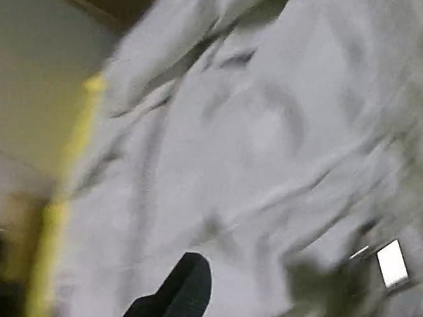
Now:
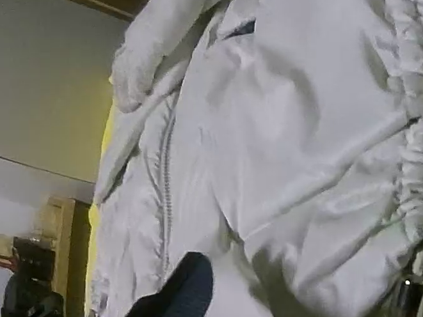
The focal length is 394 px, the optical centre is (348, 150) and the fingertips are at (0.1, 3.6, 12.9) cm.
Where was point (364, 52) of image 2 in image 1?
[346, 89]
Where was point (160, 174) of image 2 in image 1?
[143, 176]
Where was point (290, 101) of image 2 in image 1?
[282, 123]
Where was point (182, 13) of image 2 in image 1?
[186, 37]
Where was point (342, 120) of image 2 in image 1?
[323, 139]
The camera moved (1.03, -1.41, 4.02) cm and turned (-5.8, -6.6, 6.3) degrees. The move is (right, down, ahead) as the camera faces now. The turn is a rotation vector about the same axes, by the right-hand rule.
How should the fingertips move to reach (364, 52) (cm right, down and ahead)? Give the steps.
In image 1: (346, 89)
Lens distortion: small
With the camera's turn undone = (346, 89) rotated by (5.8, 6.6, -6.3) degrees = (383, 45)
Parallax in x = 383 - 364 = 19 px
Pixels from centre = 383 - 348 = 35 px
Depth = (focal length · move right - pixels from centre · move ahead) / parallax = (394 · 1.03 - 35 · 4.02) / 19 = (405.82 - 140.7) / 19 = 265.12 / 19 = 14.0 cm
Right of the camera = (x - centre x) · depth / focal length = (364 - 348) · 14.0 / 394 = 0.6 cm
Down from the camera = (y - centre y) · depth / focal length = (52 - 150) · 14.0 / 394 = -3.5 cm
From the fingertips = (right, down, depth) - fingertips = (0.6, -3.5, 14.0) - (0.1, 3.6, 12.9) = (0.5, -7.1, 1.1) cm
Between the fingers? no
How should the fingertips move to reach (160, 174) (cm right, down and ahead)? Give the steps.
In image 1: (143, 176)
Lens distortion: too large to triangulate
Estimated depth ≈ 30.2 cm
Right of the camera ≈ -15.6 cm
Down from the camera ≈ 2.0 cm
From the fingertips = (right, down, depth) - fingertips = (-15.6, 2.0, 30.2) - (0.1, 3.6, 12.9) = (-15.7, -1.6, 17.3) cm
Between the fingers? no
